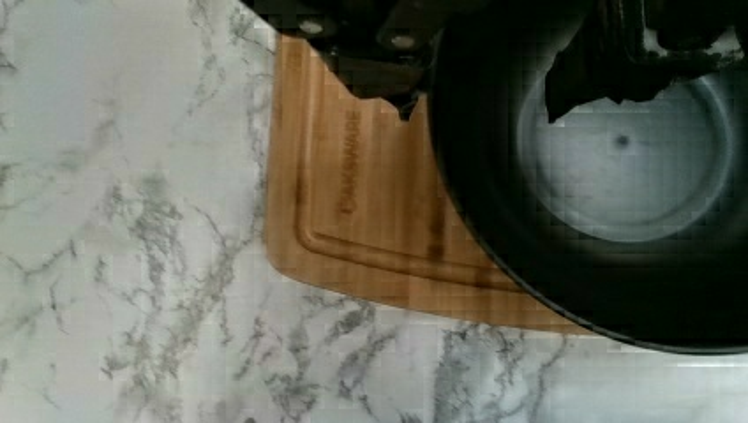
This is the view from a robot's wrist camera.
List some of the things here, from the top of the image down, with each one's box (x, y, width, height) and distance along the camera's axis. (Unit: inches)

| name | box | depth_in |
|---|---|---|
| black pot | [430, 0, 318, 354] | 9.5 |
| wooden cutting board | [265, 37, 322, 296] | 10.0 |

